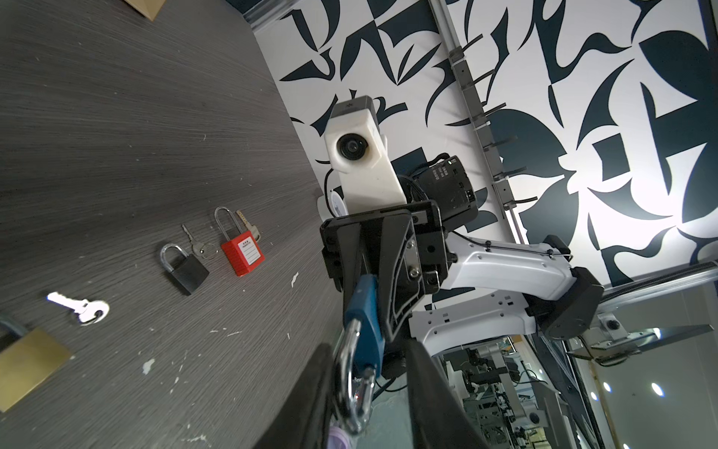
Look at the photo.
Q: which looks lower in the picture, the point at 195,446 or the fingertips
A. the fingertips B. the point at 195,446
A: B.
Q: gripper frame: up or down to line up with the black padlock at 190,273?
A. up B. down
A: B.
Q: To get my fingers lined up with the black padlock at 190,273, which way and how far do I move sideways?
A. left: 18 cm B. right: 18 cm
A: A.
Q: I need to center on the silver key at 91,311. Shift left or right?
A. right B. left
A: B.
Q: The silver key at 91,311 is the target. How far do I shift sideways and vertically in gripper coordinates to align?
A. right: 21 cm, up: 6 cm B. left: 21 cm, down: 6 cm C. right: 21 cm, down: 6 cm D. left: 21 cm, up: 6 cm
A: B.
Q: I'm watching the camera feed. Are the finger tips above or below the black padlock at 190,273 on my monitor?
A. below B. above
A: A.
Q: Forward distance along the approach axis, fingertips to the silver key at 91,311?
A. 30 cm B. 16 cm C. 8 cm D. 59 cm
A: C.
